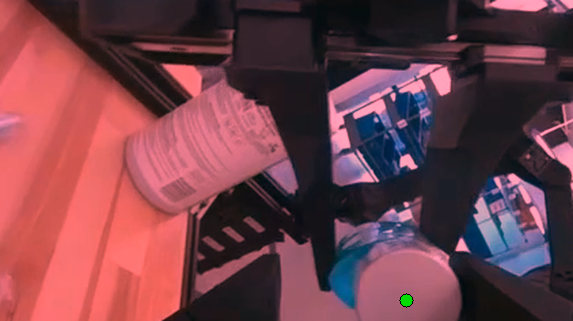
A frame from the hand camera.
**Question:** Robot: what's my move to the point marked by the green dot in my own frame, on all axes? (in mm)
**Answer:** right: 7, down: 0, back: 15

